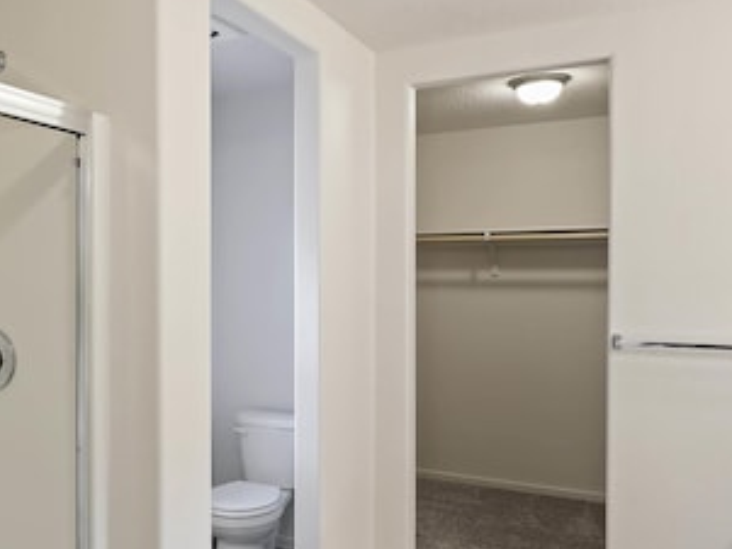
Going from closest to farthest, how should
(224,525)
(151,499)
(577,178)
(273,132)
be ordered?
1. (151,499)
2. (224,525)
3. (273,132)
4. (577,178)

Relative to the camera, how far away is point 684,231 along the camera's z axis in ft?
8.78

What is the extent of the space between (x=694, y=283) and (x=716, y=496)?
0.74m

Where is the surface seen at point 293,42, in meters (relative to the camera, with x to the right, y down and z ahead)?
(-0.26, -0.80, 2.37)

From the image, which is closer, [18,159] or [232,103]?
[18,159]

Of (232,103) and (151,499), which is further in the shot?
(232,103)

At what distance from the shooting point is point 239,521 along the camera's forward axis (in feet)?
9.39

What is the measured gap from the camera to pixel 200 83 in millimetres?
1822

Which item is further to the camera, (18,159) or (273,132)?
(273,132)

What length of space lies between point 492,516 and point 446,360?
106 cm

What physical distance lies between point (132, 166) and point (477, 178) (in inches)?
129

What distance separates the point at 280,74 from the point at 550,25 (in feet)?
4.00

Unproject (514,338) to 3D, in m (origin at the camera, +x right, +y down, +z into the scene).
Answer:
(0.91, 0.41, 4.74)

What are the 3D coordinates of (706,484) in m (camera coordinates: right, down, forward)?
(1.14, 0.72, 2.66)

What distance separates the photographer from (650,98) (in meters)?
2.71

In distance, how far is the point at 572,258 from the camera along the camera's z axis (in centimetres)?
462

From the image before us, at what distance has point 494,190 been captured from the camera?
183 inches

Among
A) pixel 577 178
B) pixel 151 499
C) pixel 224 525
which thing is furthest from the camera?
pixel 577 178

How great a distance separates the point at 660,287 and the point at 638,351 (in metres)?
0.24

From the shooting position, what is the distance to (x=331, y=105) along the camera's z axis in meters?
2.68

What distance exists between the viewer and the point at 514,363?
15.6 feet

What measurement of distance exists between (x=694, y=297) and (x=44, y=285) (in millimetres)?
2185

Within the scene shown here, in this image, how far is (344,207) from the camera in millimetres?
2800
